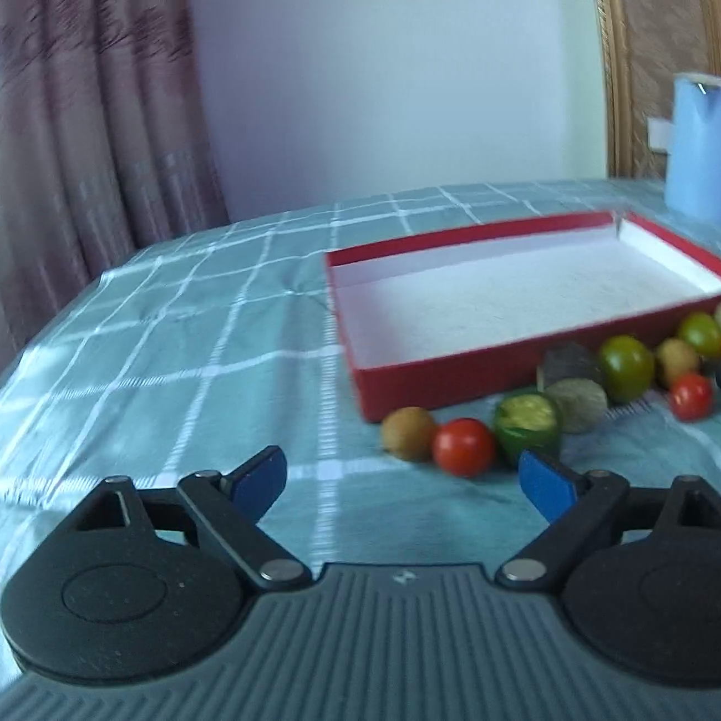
need width of the small red tomato at (463, 446)
About 2.6cm.
As seen in the photo, which lies farther from the camera: the red box or the cut green pepper?
It would be the red box.
